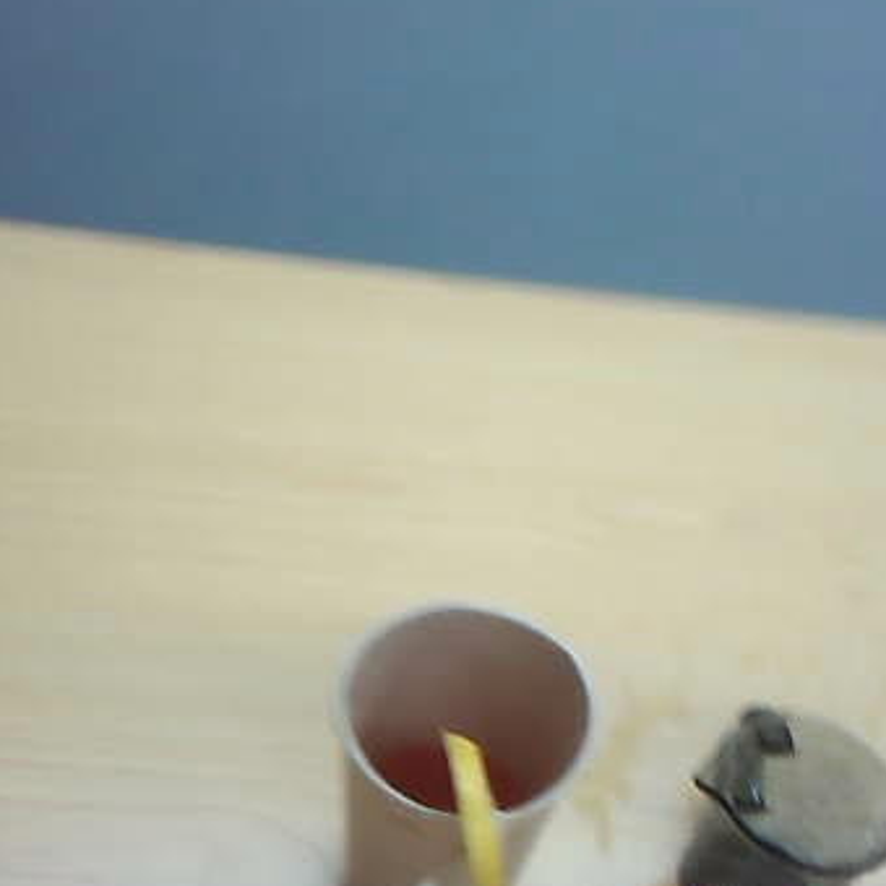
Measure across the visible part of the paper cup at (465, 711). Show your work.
Real size ≈ 7.9 cm
Edge pixels: (424, 877), (490, 611)
Size in pixels = sqrt((490 - 424)^2 + (877 - 611)^2) = 274 px
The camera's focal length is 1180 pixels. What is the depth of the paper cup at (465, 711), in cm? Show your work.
Depth = focal length * real size / size in pixels = 1180 * 7.9 / 274 = 34.0 cm
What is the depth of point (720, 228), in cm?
66.6
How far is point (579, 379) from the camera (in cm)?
61.8
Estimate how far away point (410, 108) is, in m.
0.618
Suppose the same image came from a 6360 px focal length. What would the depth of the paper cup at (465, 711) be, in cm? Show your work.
Depth = focal length * real size / size in pixels = 6360 * 7.9 / 274 = 183.4 cm
